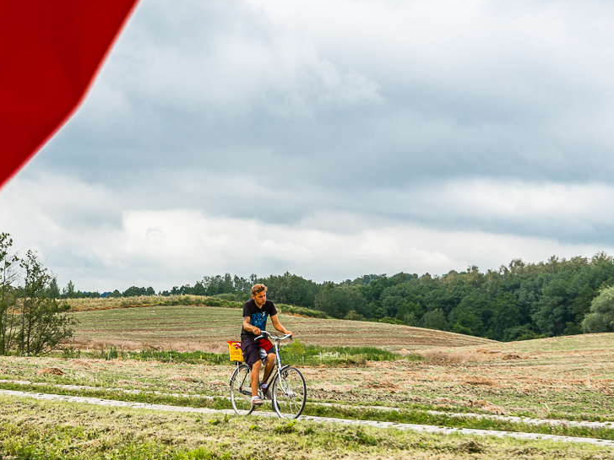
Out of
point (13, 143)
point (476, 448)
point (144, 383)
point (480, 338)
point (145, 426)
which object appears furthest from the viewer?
point (480, 338)

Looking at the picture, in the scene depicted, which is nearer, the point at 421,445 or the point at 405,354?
the point at 421,445

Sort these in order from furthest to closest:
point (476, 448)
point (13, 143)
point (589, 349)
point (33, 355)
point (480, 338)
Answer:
point (480, 338) > point (589, 349) > point (33, 355) > point (476, 448) > point (13, 143)

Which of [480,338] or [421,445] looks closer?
[421,445]

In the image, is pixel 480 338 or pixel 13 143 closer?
pixel 13 143

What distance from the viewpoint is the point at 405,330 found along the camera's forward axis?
66.2 meters

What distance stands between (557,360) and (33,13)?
40.1 metres

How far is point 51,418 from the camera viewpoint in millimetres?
15361

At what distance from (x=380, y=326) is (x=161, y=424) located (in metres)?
55.0

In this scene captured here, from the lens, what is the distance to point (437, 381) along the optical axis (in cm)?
2558

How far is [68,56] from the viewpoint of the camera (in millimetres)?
2445

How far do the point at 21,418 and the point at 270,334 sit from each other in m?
4.82

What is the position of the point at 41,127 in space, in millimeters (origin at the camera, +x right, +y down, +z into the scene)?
(-743, -285, 2422)

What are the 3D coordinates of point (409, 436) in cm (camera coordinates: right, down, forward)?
(135, 280, 1253)

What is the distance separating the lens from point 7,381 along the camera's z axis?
22313mm

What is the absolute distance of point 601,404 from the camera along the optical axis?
63.6 ft

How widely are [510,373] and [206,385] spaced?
12438 millimetres

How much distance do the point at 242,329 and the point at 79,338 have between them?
125 feet

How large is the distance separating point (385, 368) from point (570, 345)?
22.9 meters

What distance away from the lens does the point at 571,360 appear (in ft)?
132

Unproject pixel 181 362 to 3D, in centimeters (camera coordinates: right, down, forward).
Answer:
(-474, 493, 3324)

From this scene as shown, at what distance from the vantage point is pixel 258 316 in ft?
48.2

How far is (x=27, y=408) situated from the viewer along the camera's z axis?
16781mm
